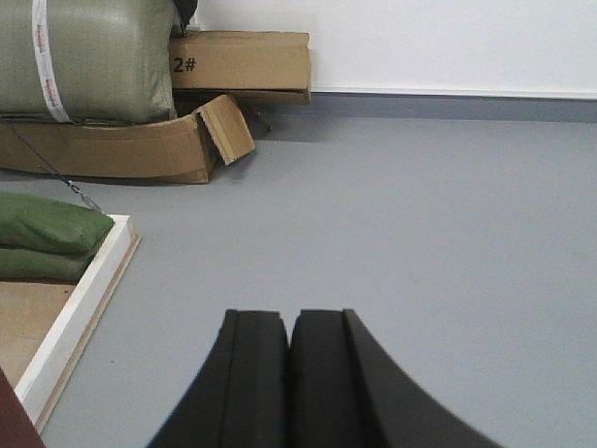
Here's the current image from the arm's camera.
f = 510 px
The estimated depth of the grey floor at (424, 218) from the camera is 164.3 cm.
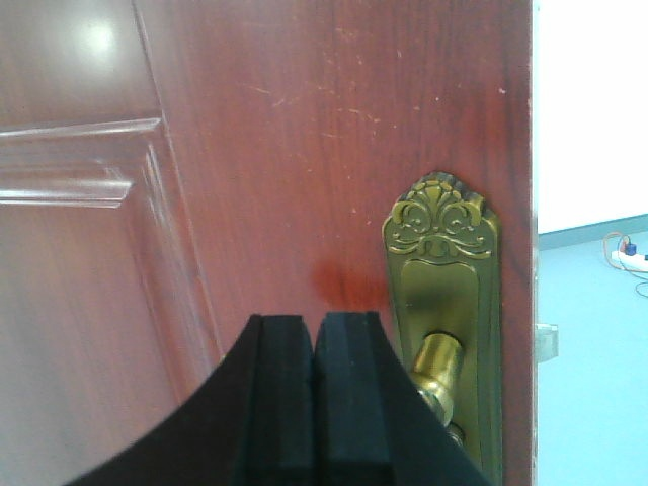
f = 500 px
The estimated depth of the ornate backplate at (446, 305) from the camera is 23.4 cm.
